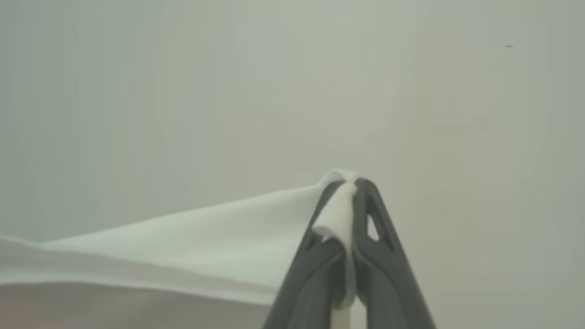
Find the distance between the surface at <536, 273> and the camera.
The surface at <536, 273> sits about 0.432 metres away.
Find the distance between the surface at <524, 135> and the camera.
The surface at <524, 135> sits about 0.442 metres away.
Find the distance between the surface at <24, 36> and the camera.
The surface at <24, 36> sits about 0.660 metres away.
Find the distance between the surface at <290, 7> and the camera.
The surface at <290, 7> sits about 0.540 metres away.
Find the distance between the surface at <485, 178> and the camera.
The surface at <485, 178> sits about 0.454 metres away.
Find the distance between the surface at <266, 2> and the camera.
The surface at <266, 2> sits about 0.550 metres away.
